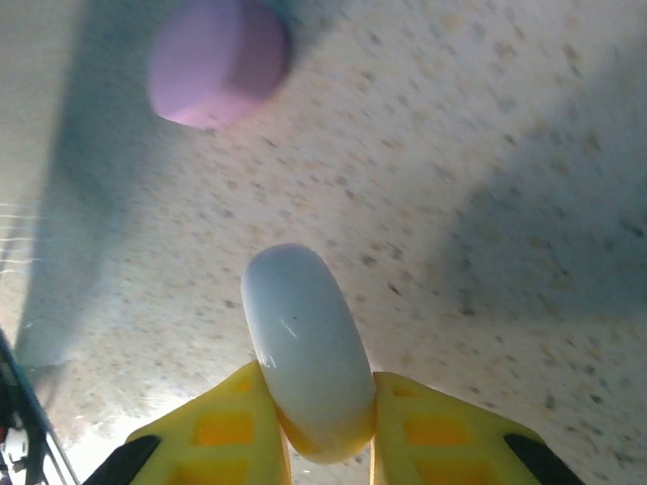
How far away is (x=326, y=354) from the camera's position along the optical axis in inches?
2.83

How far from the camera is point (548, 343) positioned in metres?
0.087

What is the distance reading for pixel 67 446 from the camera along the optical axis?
0.294 m

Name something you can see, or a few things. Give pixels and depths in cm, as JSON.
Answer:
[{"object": "white pebble-shaped case", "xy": [303, 333], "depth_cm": 7.3}]

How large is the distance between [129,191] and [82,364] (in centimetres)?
13.7

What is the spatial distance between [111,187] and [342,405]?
0.731 ft

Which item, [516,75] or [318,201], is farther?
[318,201]

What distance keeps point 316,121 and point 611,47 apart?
0.079 m

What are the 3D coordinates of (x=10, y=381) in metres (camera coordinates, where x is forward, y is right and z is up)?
(0.382, -0.307, -0.132)

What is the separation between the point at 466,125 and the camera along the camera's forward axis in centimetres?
9.8

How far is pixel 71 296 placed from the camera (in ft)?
0.937

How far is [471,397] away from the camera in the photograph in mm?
98

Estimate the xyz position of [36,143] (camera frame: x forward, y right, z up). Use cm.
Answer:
(34.2, -25.2, 9.0)

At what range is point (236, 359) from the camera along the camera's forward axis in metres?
0.159

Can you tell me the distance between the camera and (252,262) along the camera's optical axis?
0.278 ft

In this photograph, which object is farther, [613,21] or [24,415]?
[24,415]

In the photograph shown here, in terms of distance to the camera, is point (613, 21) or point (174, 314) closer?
point (613, 21)

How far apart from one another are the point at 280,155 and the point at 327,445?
0.323ft
